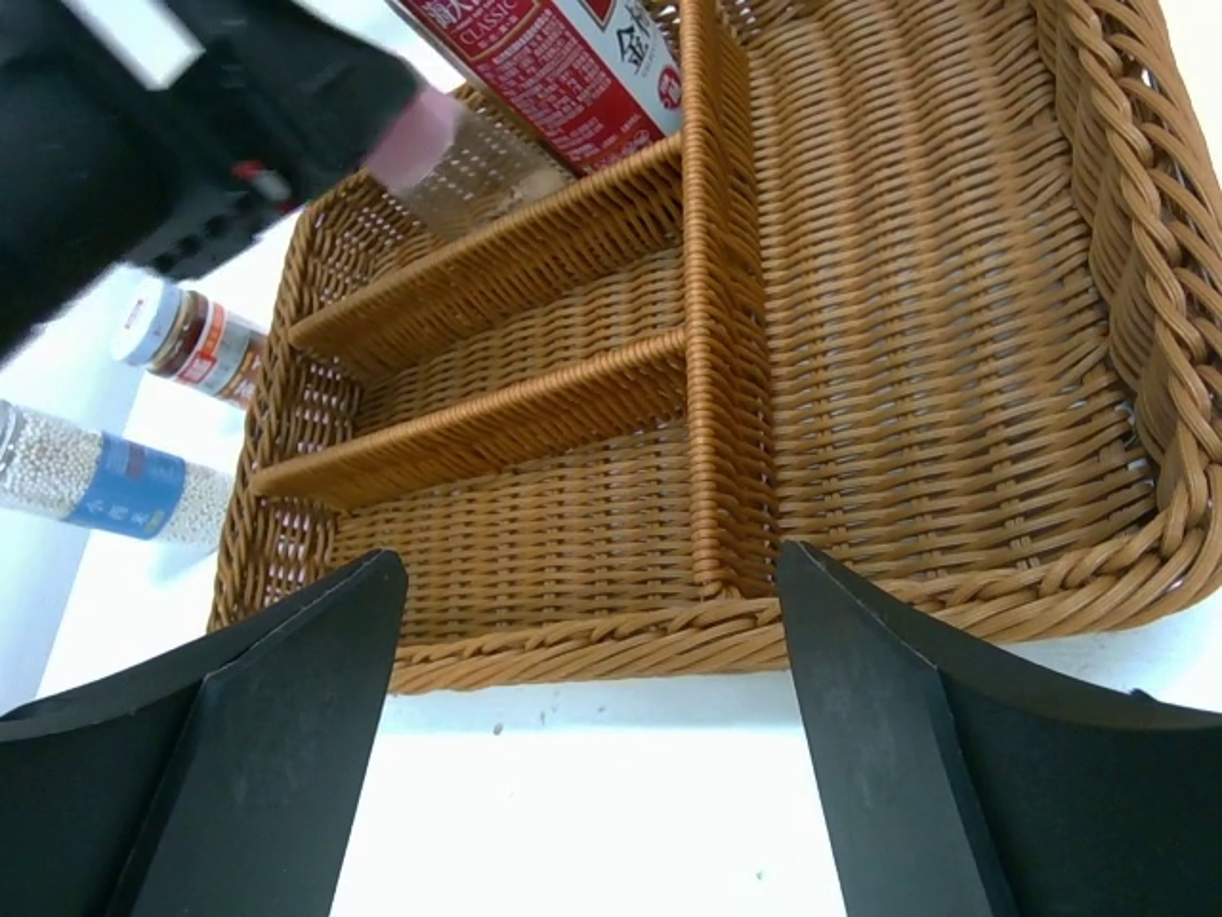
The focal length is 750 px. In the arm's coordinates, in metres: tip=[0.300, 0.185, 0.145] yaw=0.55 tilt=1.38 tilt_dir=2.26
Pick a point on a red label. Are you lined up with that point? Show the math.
Red label: at (520, 46)
Spot straight below the gripper: (739, 625)
Gap right in the picture: about -0.027 m
Gap up in the picture: about 0.182 m
Picture right, in the arm's axes = (cos(yaw), sin(yaw)) = (cos(0.55), sin(0.55)) = (0.853, 0.523)
Picture up, in the arm's axes = (-sin(yaw), cos(yaw)) = (-0.523, 0.853)
Move = gap right * picture right + gap up * picture up = -0.027 * (0.853, 0.523) + 0.182 * (-0.523, 0.853) = (-0.118, 0.141) m
Goal = tip + move = (0.300, 0.185) + (-0.118, 0.141) = (0.182, 0.326) m
Length of the move = sqrt((-0.118)^2 + 0.141^2) = 0.184 m
Lined up (within 0.02 m)? 0.184 >= 0.02, so no
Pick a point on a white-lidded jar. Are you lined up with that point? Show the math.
White-lidded jar: at (90, 478)
Spot straight below the gripper: (739, 625)
Gap right in the picture: about -0.392 m
Gap up in the picture: about 0.144 m
Picture right, in the arm's axes = (cos(yaw), sin(yaw)) = (cos(0.55), sin(0.55)) = (0.853, 0.523)
Picture up, in the arm's axes = (-sin(yaw), cos(yaw)) = (-0.523, 0.853)
Move = gap right * picture right + gap up * picture up = -0.392 * (0.853, 0.523) + 0.144 * (-0.523, 0.853) = (-0.410, -0.082) m
Goal = tip + move = (0.300, 0.185) + (-0.410, -0.082) = (-0.110, 0.103) m
Length of the move = sqrt((-0.410)^2 + (-0.082)^2) = 0.418 m
Lined up (within 0.02 m)? 0.418 >= 0.02, so no
